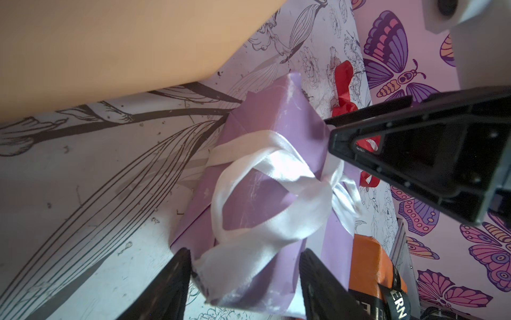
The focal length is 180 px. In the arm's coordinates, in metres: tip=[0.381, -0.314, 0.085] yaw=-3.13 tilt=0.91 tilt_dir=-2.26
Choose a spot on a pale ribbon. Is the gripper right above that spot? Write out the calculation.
Pale ribbon: pixel (252, 155)
Where the gripper would land: (247, 258)
Gap right in the picture ≈ 0.000 m
Gap up in the picture ≈ 0.051 m
Picture right, in the arm's axes = (cos(yaw), sin(yaw)) = (cos(-3.13), sin(-3.13)) = (-1.000, -0.012)
Picture up, in the arm's axes = (-sin(yaw), cos(yaw)) = (0.012, -1.000)
Move = gap right * picture right + gap up * picture up = 0.000 * (-1.000, -0.012) + 0.051 * (0.012, -1.000) = (0.001, -0.051) m
New position = tip + move = (0.381, -0.314) + (0.001, -0.051) = (0.382, -0.365) m
Length of the move = sqrt(0.001^2 + (-0.051)^2) = 0.051 m
Lined up (within 0.02 m)? 0.051 >= 0.02, so no
